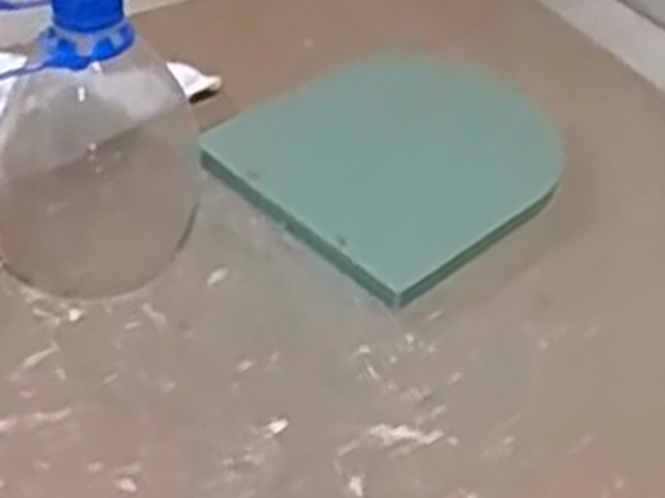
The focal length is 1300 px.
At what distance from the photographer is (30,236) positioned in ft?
2.017

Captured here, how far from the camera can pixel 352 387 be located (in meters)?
0.568

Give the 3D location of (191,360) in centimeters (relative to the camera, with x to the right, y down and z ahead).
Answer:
(-6.2, 4.9, 57.6)

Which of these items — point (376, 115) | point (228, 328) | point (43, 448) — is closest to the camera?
point (43, 448)

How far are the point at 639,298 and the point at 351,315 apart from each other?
0.142 metres

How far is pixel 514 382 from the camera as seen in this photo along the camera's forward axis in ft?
1.901

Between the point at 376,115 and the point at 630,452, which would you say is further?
the point at 376,115

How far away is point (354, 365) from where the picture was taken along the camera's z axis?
0.577 m

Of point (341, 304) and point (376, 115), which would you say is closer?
point (341, 304)

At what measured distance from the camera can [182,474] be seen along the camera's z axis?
1.727 feet

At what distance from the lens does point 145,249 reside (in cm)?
61.4

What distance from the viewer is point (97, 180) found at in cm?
64.5

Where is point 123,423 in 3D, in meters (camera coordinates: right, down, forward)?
(-0.087, 0.072, 0.546)

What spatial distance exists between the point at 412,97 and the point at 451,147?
0.133ft

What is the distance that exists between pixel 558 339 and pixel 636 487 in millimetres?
84

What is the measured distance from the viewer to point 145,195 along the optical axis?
25.21 inches

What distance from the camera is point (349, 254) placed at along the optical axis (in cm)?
61.7

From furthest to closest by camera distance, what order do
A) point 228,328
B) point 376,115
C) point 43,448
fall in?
point 376,115, point 228,328, point 43,448

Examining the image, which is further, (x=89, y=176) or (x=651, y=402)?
(x=89, y=176)

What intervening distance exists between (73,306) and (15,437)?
76 mm

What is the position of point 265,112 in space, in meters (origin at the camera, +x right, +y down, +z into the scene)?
(-0.035, -0.072, 0.681)

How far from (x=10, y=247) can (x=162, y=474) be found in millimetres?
151

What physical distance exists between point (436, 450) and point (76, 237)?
199 millimetres
